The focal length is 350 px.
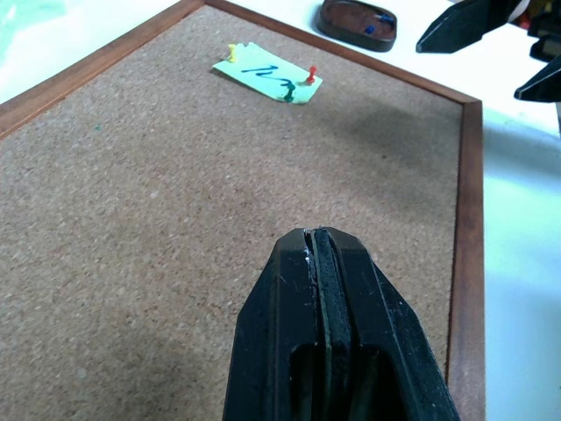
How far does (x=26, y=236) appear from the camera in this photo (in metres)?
0.159

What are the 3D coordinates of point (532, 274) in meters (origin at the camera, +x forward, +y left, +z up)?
(0.213, -0.157, -0.039)

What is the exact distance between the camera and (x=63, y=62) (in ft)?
0.844

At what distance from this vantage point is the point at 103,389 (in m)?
0.128

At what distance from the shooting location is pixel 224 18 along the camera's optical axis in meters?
0.327

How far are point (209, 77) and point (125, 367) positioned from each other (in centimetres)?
20.8

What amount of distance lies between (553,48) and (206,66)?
9.31 inches

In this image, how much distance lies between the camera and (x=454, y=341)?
0.168 metres

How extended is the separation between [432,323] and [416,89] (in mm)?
229

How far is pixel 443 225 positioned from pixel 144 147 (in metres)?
0.190

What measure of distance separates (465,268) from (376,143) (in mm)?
106

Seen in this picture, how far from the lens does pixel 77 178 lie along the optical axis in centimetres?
18.4

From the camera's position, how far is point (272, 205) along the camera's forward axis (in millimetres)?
199

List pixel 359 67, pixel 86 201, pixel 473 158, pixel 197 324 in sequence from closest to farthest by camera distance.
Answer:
pixel 197 324
pixel 86 201
pixel 473 158
pixel 359 67

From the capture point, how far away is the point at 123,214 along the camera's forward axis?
0.578 ft

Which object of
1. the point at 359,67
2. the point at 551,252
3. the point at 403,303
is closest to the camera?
the point at 403,303

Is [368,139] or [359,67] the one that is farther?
[359,67]

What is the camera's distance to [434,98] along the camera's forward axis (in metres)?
0.312

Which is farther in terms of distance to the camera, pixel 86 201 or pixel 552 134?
pixel 552 134

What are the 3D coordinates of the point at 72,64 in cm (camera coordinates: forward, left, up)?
(25.9, 15.8, 11.2)

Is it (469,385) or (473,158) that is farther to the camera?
(473,158)

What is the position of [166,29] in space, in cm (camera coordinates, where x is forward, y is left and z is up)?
(29.5, 9.9, 15.8)

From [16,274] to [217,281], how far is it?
0.086m
